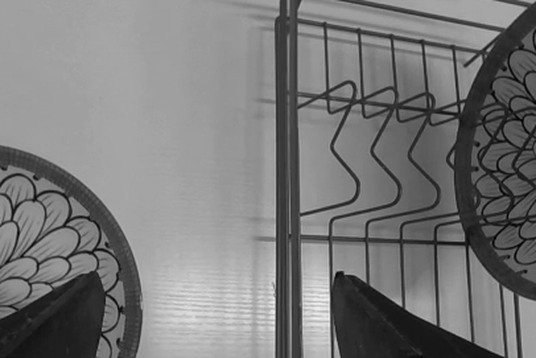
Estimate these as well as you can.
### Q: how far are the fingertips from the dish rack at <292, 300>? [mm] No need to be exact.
236 mm

